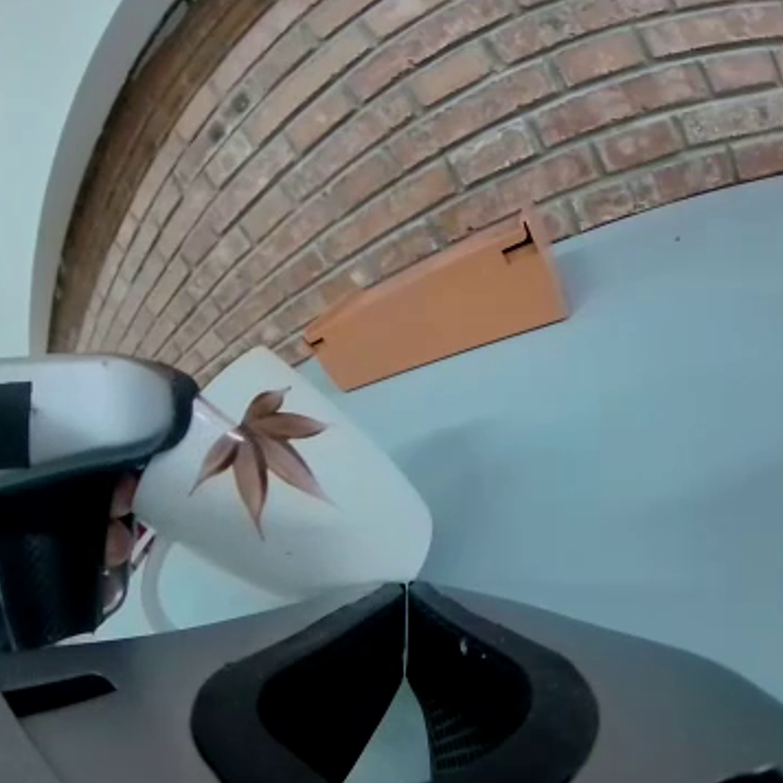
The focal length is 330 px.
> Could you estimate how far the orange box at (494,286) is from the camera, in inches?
9.1 in
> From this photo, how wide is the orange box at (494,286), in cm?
8.0 cm
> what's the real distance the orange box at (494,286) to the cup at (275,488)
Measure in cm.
20.8 cm
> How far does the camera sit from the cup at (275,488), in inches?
4.1 in
